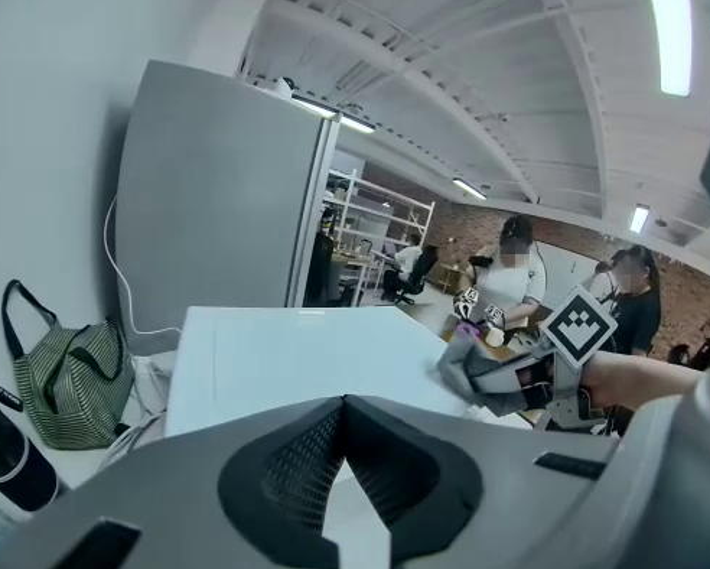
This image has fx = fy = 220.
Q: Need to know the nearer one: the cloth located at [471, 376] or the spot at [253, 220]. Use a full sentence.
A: Of the spot at [253, 220] and the cloth located at [471, 376], the one nearer the lens is the cloth located at [471, 376].
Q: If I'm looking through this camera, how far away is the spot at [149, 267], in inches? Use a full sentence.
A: The spot at [149, 267] appears at a camera distance of 15.7in.
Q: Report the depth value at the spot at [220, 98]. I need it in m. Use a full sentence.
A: From the lens, the spot at [220, 98] is about 0.376m away.
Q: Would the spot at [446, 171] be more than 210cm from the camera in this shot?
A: Yes.
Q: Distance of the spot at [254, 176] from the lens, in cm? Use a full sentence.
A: The distance from the camera to the spot at [254, 176] is 50.6cm.
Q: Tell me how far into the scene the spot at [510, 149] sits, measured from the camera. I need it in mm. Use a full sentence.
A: The spot at [510, 149] has a depth from the camera of 2695mm.
